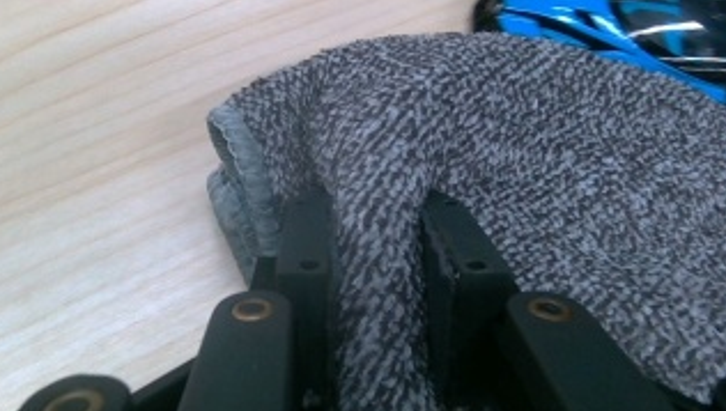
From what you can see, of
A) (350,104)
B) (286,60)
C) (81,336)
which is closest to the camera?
(350,104)

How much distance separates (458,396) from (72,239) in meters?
0.095

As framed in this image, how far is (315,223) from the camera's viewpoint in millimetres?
79

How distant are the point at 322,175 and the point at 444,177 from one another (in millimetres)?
22

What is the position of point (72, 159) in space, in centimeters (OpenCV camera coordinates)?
(-7.4, -1.2, 12.1)

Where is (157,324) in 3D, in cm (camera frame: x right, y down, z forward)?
(-4.8, 2.8, 11.2)

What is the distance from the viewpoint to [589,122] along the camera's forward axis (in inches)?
3.95

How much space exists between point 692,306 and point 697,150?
33 millimetres

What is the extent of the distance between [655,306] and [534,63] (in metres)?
0.049

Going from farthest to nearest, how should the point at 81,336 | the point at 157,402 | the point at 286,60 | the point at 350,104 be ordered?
the point at 286,60 > the point at 81,336 > the point at 350,104 > the point at 157,402

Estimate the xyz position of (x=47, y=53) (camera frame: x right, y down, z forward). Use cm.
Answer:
(-8.7, -4.2, 12.9)

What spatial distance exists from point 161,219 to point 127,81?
1.63 inches

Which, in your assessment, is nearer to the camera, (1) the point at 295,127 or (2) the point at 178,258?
(1) the point at 295,127

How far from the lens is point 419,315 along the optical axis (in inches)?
3.07

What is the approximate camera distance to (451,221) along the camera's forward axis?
8.0 cm

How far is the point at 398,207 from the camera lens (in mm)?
81

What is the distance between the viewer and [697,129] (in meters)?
0.108

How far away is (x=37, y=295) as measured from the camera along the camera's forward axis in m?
0.109

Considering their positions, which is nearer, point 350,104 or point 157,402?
point 157,402

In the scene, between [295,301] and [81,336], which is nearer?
[295,301]

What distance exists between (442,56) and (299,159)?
0.032 m

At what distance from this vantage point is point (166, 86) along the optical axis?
0.436 ft

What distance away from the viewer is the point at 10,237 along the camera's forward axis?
111 millimetres
